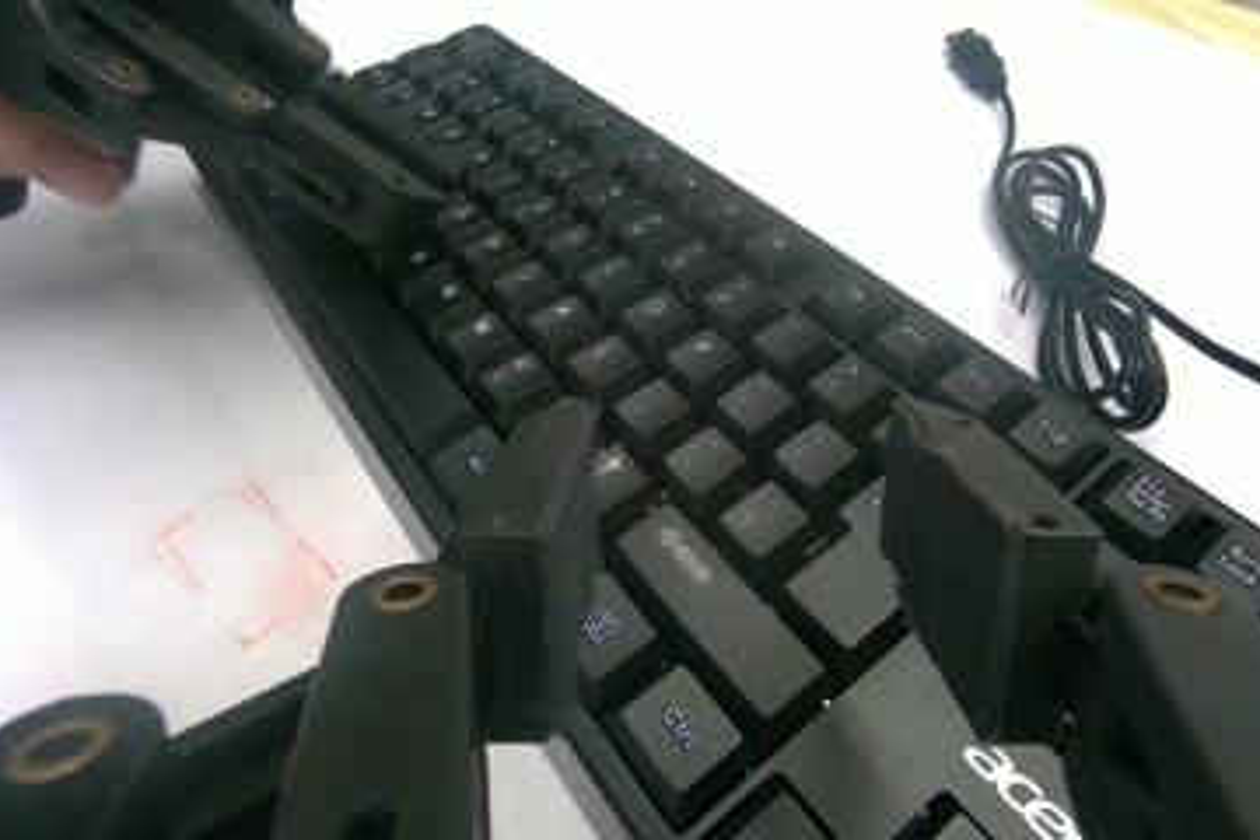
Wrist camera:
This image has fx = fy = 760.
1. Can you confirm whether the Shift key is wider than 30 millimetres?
no
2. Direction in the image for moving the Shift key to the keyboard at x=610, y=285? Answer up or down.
up
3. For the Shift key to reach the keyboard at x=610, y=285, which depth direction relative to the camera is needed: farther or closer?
farther
